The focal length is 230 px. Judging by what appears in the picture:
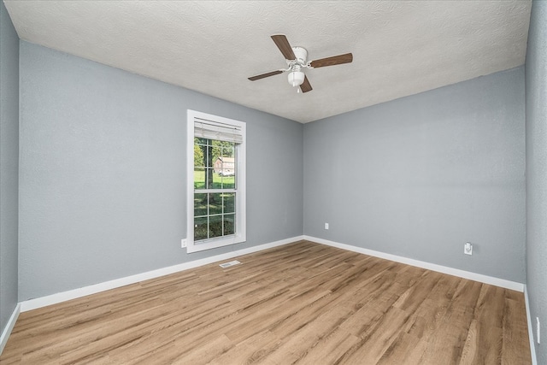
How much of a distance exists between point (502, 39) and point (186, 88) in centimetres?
358

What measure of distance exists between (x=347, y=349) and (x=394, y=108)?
3.46 metres

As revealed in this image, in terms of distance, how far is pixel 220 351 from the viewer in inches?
66.9

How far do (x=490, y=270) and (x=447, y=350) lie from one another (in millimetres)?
1767

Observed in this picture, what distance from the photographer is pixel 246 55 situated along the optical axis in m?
2.46

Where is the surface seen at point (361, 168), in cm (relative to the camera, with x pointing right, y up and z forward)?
(158, 25, 418)

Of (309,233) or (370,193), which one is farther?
(309,233)

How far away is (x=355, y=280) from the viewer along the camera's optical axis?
9.73 ft

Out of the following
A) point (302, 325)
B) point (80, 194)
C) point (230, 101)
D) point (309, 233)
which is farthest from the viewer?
point (309, 233)

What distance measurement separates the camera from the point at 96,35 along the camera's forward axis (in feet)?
7.08

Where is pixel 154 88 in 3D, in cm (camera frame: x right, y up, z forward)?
(-156, 123, 304)

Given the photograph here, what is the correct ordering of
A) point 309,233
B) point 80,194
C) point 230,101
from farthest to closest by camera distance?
1. point 309,233
2. point 230,101
3. point 80,194

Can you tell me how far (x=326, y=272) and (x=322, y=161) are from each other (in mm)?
2299

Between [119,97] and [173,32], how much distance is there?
47.1 inches

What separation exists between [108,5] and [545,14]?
8.97 ft

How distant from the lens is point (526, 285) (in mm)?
2531

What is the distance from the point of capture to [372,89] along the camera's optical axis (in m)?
3.32

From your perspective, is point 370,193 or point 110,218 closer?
point 110,218

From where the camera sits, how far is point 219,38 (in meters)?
2.18

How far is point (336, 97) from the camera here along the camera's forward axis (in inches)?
143

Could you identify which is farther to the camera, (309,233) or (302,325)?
(309,233)

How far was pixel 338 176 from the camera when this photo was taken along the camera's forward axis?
452cm

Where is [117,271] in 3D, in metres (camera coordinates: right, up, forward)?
(-1.84, -1.05, 2.74)
